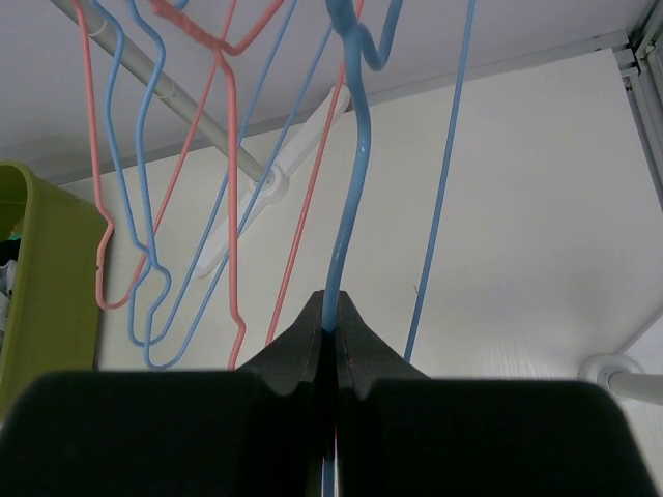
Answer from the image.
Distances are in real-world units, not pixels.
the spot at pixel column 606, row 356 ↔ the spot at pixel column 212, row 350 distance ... 50.9 centimetres
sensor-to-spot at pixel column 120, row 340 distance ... 66.2 centimetres
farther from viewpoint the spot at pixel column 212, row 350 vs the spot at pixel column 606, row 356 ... the spot at pixel column 212, row 350
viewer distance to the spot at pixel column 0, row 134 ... 68.5 centimetres
